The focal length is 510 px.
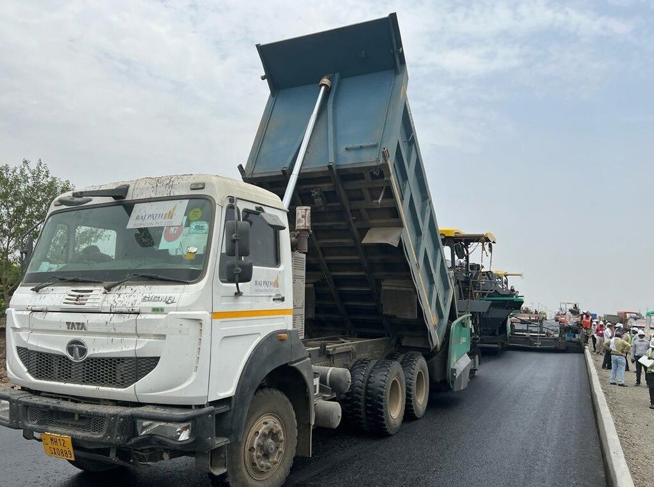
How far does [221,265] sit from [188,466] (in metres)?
2.48

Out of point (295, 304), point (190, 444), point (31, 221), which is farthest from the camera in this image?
point (31, 221)

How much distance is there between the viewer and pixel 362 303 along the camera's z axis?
752 centimetres

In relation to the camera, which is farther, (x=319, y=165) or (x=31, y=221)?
(x=31, y=221)

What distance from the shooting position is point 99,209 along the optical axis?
4297mm

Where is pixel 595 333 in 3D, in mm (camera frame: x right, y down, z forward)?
(10132, 3386, 19219)

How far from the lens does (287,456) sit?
4395mm

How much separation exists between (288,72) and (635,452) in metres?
6.38

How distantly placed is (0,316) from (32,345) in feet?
44.7

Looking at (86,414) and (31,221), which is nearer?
(86,414)

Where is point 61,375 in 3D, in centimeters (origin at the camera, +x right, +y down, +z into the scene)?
(-196, 98, 378)

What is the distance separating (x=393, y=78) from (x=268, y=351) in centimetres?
379

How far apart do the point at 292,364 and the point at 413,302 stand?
2870 mm

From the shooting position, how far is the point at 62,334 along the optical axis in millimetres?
3797

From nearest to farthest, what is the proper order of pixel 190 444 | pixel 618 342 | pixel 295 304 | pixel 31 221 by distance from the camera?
pixel 190 444 → pixel 295 304 → pixel 618 342 → pixel 31 221

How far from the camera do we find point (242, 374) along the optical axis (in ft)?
12.7

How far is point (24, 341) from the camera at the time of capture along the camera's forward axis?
13.0 ft

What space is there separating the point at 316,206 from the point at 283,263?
6.20 feet

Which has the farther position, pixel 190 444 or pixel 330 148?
pixel 330 148

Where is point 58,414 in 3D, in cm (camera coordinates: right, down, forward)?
(-196, 125, 372)

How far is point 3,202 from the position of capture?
1448 cm

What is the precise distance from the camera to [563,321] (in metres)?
20.5

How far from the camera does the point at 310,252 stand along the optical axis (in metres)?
7.05
